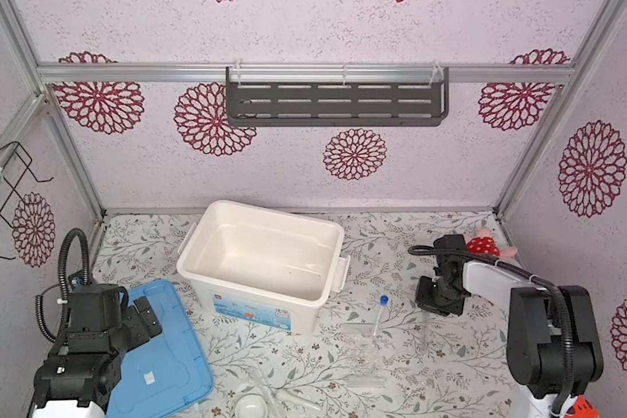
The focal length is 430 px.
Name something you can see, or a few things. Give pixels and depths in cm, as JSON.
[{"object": "white plastic storage bin", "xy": [252, 270], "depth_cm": 110.5}, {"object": "white round dish large", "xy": [251, 409], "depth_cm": 86.5}, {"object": "clear glass test tube", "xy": [285, 396], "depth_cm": 88.4}]
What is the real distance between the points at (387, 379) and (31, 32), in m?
1.047
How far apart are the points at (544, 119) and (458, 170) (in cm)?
22.8
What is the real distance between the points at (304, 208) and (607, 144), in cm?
73.0
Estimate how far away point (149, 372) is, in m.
0.918
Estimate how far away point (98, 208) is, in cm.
125.1
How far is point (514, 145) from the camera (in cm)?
113.3
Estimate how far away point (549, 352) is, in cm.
53.6
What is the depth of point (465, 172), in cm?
118.7
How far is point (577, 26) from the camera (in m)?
0.891
